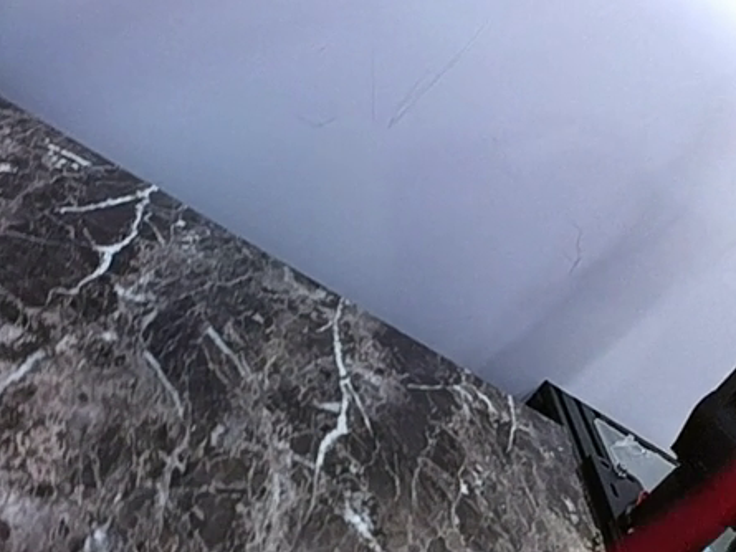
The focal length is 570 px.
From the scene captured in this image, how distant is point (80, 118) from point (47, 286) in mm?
294

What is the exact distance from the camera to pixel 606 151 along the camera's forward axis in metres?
0.475

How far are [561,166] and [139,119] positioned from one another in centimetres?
38.4

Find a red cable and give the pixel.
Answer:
(672, 528)

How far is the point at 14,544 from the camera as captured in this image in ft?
0.467

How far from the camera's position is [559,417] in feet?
1.643

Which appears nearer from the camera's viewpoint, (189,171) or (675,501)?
(675,501)

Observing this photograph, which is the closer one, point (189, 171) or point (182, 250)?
point (182, 250)

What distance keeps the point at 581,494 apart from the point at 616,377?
206 millimetres

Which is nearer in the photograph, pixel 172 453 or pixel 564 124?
pixel 172 453

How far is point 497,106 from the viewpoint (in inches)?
18.32

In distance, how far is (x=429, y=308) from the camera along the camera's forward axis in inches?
20.96

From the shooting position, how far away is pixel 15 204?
294 millimetres

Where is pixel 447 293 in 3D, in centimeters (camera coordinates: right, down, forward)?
(7.4, 1.6, 52.7)

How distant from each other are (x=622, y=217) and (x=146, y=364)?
1.421 feet

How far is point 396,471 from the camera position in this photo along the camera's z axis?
295 mm

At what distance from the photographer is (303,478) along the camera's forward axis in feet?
0.831

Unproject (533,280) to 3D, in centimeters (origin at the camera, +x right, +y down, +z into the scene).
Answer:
(15.6, 0.3, 52.1)
